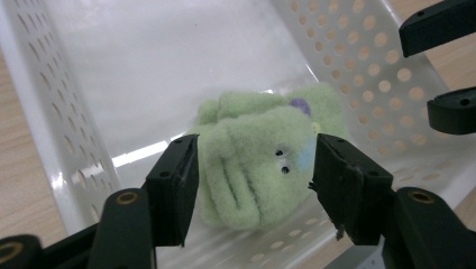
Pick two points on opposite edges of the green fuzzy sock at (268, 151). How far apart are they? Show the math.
Real size ≈ 8.1 cm
Opposite edges: (264, 94), (275, 223)
Apparent size = √((275 - 264)² + (223 - 94)²) = 129 px
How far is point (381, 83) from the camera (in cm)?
18.4
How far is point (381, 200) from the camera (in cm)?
6.5
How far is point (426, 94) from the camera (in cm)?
16.1
